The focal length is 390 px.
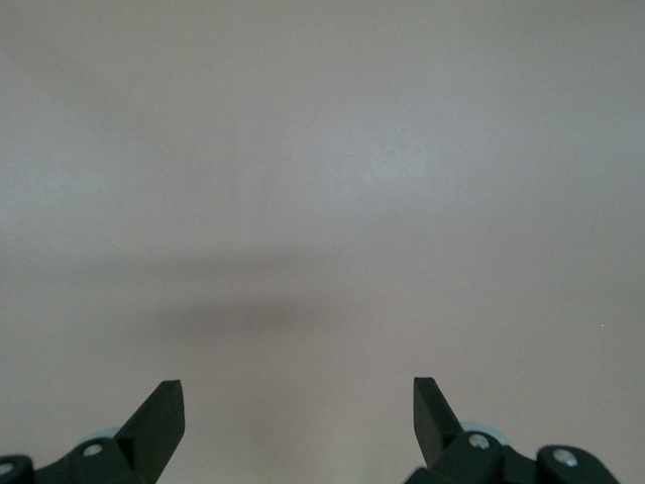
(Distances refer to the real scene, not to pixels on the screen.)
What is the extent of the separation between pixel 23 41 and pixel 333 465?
832 mm

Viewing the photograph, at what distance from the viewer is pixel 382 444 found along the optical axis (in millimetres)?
649

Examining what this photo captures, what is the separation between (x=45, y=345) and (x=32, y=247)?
16.2 cm

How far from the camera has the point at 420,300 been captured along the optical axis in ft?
2.048

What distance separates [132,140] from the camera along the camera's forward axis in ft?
1.989

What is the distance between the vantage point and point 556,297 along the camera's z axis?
620 millimetres

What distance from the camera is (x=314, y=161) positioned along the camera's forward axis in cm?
60.5

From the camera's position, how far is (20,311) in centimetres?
63.2

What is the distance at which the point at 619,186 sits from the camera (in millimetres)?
601

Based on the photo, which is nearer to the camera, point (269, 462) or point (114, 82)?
point (114, 82)

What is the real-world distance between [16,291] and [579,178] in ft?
3.001

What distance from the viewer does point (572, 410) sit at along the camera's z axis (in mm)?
638

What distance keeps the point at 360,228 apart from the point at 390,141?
14.1cm

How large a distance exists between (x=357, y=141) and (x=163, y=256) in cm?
35.6

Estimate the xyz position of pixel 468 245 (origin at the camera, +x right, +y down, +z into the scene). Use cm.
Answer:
(23.1, 0.5, 61.5)

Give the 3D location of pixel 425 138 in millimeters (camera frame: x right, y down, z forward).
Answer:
(159, -159, 600)

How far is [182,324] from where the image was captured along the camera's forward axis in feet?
2.079

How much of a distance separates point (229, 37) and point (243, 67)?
0.157 feet

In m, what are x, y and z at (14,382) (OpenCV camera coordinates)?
(-0.511, 0.233, 0.644)
